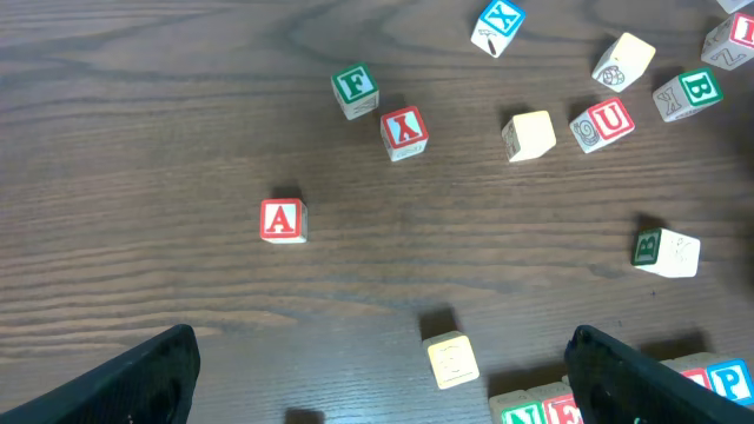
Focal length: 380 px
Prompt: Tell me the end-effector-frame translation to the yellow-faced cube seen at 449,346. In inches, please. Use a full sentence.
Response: Using the gripper's own axes, the move from the fingertips to the yellow-faced cube seen at 449,346 is 2.0 in to the right, 5.3 in down and 5.2 in forward.

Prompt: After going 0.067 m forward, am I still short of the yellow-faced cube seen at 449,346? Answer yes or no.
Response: yes

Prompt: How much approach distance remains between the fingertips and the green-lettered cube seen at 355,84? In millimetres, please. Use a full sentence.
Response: The approach-axis offset between the TCP and the green-lettered cube seen at 355,84 is 255 mm.

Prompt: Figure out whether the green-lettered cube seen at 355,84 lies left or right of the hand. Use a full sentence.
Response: Relative to the end effector, the green-lettered cube seen at 355,84 falls on the left.

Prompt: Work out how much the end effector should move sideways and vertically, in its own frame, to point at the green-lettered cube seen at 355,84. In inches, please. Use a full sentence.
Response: The sideways and vertical offset from the gripper's axis to the green-lettered cube seen at 355,84 is 0.8 in to the left and 1.1 in up.

